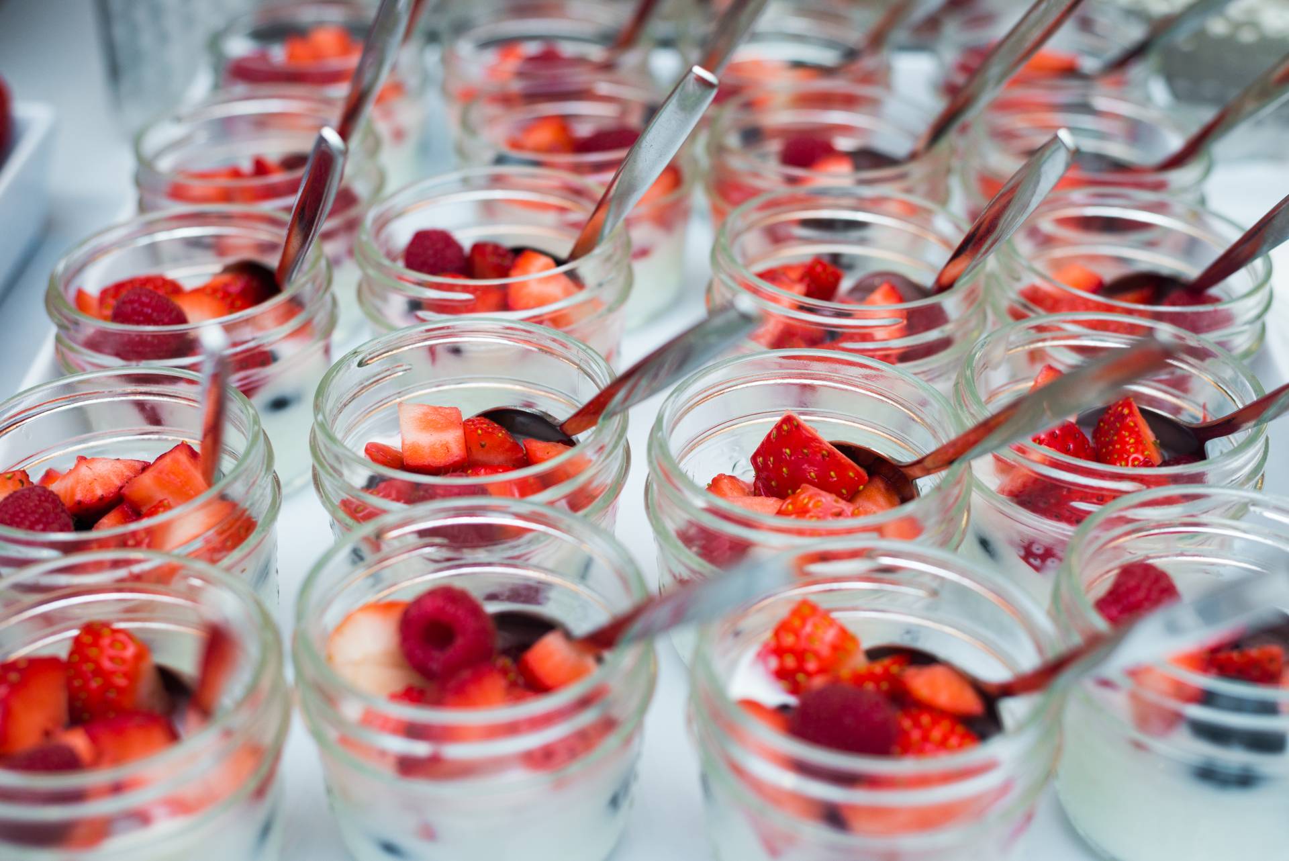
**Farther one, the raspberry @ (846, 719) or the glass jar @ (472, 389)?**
glass jar

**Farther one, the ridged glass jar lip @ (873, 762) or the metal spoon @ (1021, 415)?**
metal spoon

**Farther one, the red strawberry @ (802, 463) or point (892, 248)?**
point (892, 248)

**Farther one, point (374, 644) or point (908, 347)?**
point (908, 347)

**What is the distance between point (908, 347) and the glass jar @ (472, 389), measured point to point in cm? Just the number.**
11.9

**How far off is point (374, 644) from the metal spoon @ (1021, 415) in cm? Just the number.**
15.5

